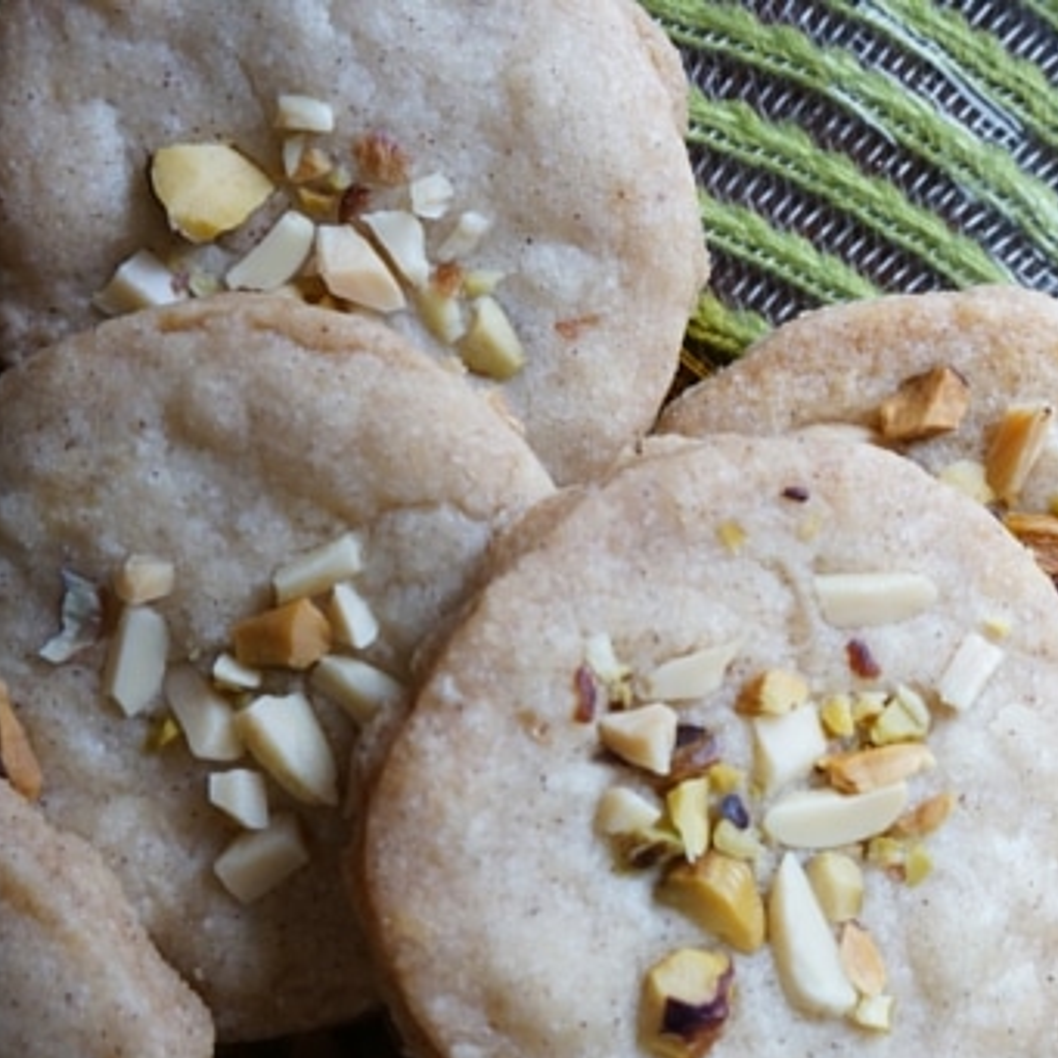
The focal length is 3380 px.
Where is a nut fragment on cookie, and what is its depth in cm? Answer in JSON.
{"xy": [687, 1003], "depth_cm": 26.6}
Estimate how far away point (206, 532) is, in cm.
26.9
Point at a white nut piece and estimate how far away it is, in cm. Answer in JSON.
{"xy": [805, 944], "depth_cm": 27.0}
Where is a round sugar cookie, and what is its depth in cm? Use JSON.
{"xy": [743, 829], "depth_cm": 26.9}
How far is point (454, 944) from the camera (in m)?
0.262
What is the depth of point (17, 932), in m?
0.259
